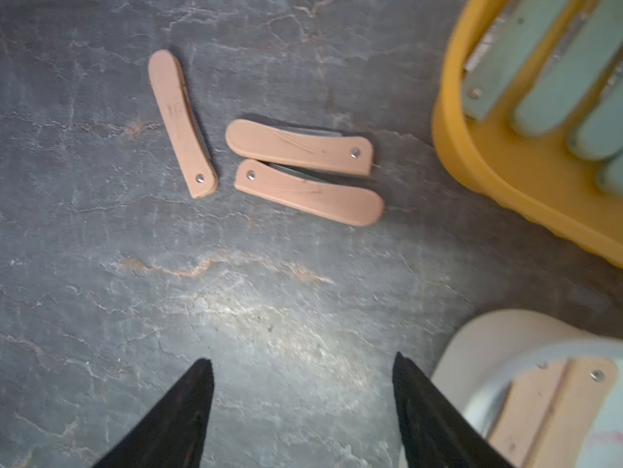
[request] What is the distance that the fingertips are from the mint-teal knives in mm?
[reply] Distance is 197 millimetres.
